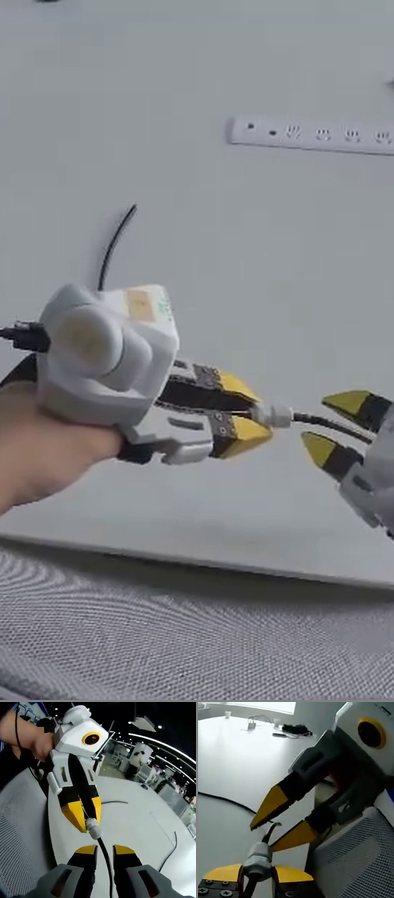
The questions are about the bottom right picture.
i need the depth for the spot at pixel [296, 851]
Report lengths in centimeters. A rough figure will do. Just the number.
33

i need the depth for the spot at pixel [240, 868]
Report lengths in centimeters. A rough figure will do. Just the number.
10

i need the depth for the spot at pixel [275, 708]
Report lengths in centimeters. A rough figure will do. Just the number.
227

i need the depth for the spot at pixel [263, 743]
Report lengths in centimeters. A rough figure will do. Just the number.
91

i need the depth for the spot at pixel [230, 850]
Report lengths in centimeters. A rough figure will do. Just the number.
28

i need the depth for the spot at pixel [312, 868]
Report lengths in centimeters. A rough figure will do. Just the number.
32

